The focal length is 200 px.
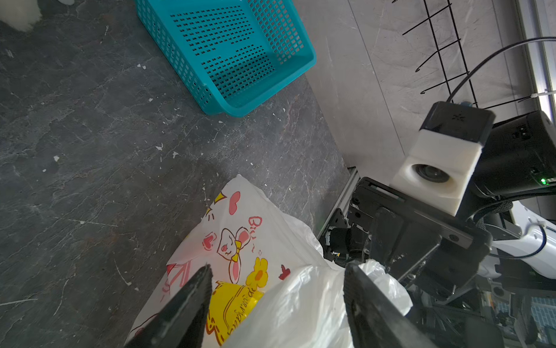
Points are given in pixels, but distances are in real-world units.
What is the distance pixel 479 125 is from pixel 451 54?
1.921 feet

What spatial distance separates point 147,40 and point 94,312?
0.378 meters

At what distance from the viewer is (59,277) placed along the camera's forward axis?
0.749ft

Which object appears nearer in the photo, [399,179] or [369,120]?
[399,179]

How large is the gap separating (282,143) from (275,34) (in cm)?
27.3

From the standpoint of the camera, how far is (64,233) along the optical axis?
0.235 meters

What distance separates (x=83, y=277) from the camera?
241mm

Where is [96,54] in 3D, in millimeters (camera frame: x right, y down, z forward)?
(-262, -161, 278)

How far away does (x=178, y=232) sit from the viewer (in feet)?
1.048

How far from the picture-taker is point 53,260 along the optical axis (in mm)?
227

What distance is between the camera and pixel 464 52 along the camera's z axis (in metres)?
0.484

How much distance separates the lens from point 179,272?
0.255 meters

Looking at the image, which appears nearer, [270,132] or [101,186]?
[101,186]

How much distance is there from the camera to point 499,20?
1.408 feet

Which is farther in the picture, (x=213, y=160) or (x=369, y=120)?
(x=369, y=120)

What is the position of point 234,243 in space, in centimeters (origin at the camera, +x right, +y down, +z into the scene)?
(-5.1, 7.5, 23.4)

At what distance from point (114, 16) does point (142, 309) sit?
40.6cm

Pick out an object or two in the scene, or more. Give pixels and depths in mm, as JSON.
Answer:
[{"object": "teal basket", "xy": [229, 52], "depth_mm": 445}]
